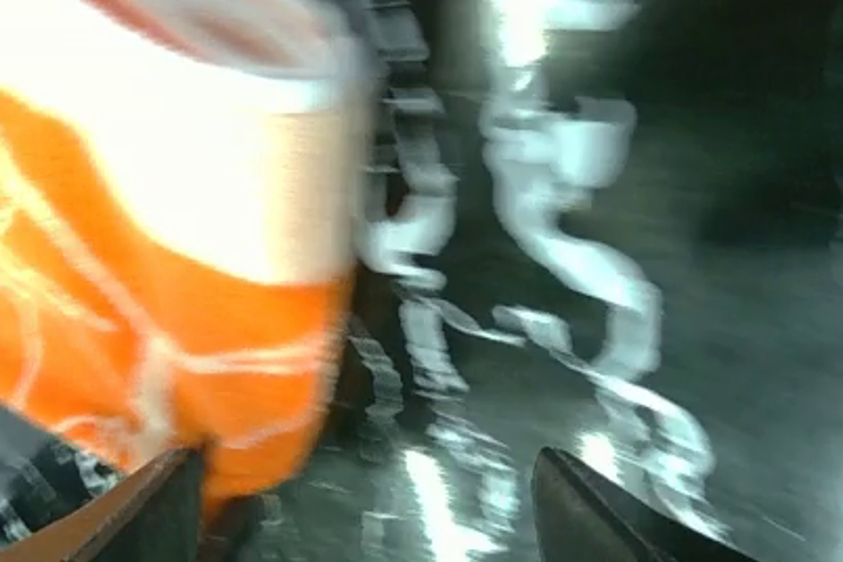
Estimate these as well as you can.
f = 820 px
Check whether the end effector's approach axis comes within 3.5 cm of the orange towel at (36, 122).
no
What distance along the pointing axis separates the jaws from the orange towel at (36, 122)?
The orange towel at (36, 122): 8.6 cm.
